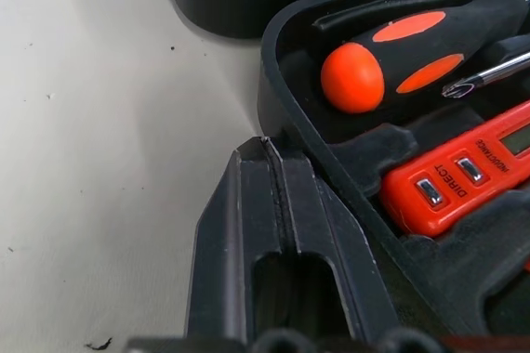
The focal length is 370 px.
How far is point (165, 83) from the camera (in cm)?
13.0
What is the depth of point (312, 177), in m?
0.079
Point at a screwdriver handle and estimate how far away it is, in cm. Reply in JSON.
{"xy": [392, 60], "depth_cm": 10.8}
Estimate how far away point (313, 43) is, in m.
0.123
